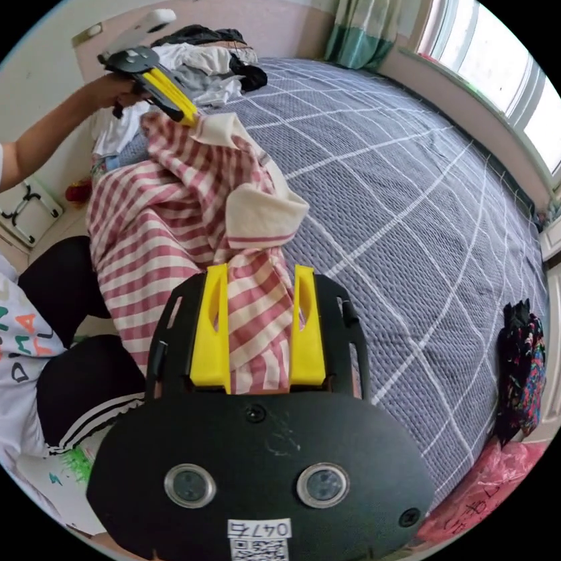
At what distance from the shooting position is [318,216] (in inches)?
10.65

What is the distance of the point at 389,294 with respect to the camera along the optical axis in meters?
0.240

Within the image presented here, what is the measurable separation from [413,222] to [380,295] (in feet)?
0.583

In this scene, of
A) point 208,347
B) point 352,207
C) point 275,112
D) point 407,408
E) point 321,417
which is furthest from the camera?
point 275,112

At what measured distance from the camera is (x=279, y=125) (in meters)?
0.339

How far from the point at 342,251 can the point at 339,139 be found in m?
0.303

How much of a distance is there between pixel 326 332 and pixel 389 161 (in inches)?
18.79

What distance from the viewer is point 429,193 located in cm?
33.7

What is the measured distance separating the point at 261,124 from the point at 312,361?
465 mm

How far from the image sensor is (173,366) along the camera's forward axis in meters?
0.061

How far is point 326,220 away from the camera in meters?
0.271

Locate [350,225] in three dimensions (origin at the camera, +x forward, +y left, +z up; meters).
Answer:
(0.272, -0.109, 0.083)

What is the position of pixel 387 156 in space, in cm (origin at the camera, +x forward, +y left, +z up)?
(36.0, -27.1, 29.9)

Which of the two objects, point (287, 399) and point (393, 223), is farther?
point (393, 223)

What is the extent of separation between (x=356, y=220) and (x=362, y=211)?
0.090 feet

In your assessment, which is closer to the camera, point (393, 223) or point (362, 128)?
point (393, 223)

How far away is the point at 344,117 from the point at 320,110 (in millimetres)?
73

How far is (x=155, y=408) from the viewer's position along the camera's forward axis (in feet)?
0.140

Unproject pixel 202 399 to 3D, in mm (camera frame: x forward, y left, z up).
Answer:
(48, 23, -37)

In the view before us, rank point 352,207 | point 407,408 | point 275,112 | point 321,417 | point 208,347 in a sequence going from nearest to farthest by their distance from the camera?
1. point 321,417
2. point 208,347
3. point 407,408
4. point 352,207
5. point 275,112

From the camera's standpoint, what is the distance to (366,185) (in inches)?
12.11

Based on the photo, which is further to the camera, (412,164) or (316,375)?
(412,164)

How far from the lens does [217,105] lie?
33.8 centimetres
